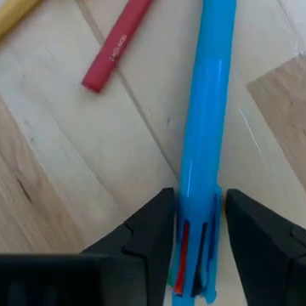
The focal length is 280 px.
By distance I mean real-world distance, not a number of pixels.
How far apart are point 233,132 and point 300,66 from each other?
0.099ft

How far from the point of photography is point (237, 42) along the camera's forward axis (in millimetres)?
83

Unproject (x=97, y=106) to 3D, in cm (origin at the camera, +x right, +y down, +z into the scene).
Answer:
(-1.6, -1.4, 8.2)

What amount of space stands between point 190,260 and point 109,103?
0.053 meters

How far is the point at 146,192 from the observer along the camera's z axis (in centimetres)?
8.5

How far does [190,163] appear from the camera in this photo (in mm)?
83

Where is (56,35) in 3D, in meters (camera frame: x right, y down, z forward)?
(-0.027, -0.033, 0.080)

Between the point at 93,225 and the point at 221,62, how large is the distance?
6.2cm

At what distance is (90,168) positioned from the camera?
0.083 meters

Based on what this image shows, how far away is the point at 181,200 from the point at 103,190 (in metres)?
0.024

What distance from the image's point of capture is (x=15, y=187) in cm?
8.3

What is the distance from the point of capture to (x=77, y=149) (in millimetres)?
83

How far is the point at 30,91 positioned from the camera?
8.1cm

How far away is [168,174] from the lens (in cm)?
8.5
